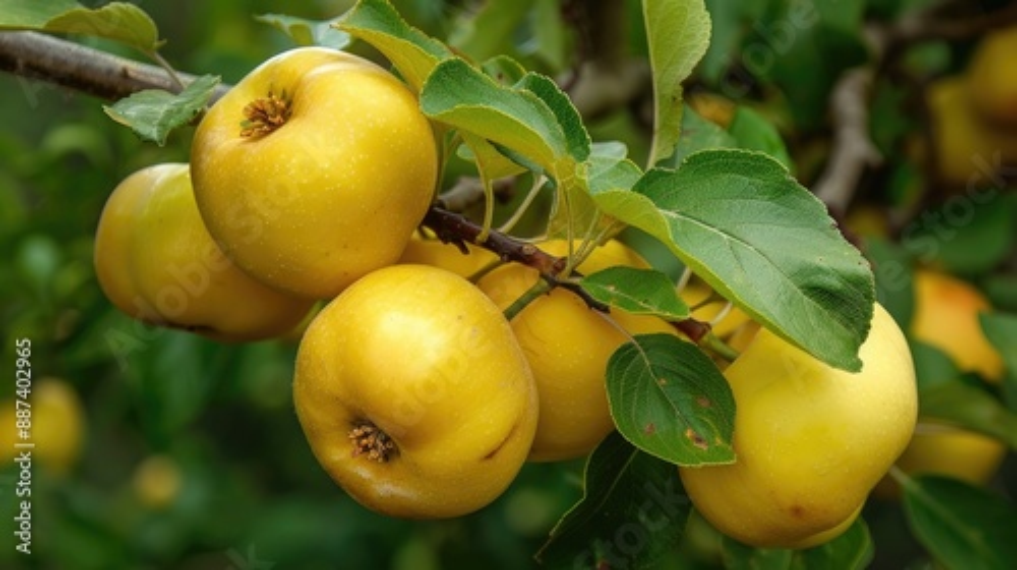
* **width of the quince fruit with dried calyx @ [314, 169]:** 7.2cm
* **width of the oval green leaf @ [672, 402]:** 3.5cm
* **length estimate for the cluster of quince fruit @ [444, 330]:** 24.2cm
